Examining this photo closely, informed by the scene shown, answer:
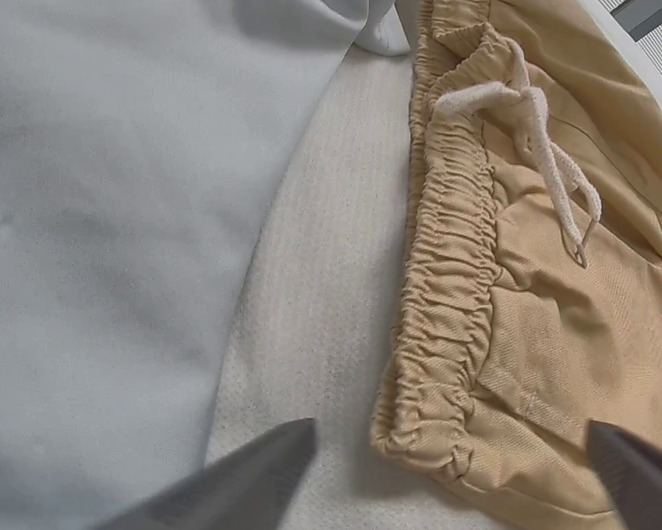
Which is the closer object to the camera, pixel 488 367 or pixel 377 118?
pixel 488 367

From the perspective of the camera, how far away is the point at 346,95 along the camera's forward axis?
12.9 centimetres

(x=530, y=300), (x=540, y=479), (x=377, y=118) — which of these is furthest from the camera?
(x=377, y=118)

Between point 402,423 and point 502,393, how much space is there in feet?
0.114

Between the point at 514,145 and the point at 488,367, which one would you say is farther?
the point at 514,145

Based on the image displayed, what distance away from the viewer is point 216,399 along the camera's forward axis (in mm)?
77

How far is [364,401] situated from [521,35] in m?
0.178

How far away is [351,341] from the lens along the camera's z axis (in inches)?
3.75

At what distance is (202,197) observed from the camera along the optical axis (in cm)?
8.1

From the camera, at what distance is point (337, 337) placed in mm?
94

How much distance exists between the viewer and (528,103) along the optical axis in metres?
0.121

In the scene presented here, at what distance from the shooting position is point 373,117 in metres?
0.130

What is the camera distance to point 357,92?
0.131 meters

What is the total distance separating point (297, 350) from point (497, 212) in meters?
0.084

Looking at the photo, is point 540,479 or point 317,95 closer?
point 540,479

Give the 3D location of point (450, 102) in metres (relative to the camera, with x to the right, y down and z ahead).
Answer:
(0.042, -0.062, 0.121)

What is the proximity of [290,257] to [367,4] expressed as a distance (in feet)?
0.328

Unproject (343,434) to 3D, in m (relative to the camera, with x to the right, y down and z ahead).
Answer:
(0.001, 0.042, 0.085)

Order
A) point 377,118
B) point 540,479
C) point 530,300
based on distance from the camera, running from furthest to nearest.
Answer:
1. point 377,118
2. point 530,300
3. point 540,479

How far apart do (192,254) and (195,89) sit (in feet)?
0.138

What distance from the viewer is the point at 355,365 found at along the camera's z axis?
9.3 centimetres

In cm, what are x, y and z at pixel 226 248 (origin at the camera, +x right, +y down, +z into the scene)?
(-2.4, -0.3, 8.2)

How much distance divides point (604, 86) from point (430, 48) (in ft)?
0.328
